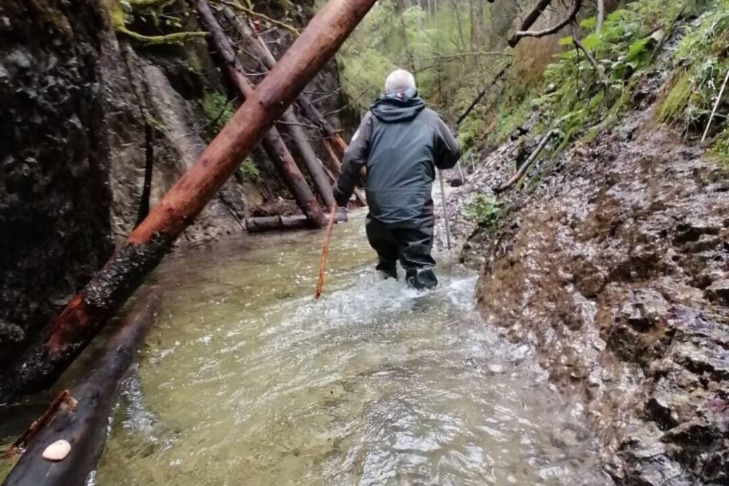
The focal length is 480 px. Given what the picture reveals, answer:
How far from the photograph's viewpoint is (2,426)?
8.45 feet

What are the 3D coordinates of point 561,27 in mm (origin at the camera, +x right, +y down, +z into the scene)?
(1647, -1806, 4004)

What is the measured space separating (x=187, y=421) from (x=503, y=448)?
5.57ft

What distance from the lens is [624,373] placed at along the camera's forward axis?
235cm

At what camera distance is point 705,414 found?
1792 mm

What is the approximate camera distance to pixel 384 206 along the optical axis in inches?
193

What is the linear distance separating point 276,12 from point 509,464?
1373 centimetres

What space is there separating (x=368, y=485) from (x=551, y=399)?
1.13 metres

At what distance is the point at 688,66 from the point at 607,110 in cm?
117

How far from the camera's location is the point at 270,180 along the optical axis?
11117 millimetres

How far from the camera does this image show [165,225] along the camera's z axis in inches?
139

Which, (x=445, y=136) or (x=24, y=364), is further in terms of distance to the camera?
(x=445, y=136)

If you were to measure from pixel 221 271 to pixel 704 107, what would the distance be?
5.05 metres

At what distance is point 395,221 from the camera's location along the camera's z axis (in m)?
4.86

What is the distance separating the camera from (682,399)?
1.93m

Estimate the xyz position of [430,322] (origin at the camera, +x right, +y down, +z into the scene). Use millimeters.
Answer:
(536, 646, 3895)

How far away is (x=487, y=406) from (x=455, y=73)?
1780 cm

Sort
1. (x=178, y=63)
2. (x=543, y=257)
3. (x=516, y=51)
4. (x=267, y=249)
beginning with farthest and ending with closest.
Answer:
(x=516, y=51), (x=178, y=63), (x=267, y=249), (x=543, y=257)

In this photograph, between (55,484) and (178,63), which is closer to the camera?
(55,484)

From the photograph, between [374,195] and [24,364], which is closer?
[24,364]

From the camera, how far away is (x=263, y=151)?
11.0 metres

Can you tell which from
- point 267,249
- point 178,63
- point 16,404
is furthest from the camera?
point 178,63

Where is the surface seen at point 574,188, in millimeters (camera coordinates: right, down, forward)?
(1742, -450, 3963)
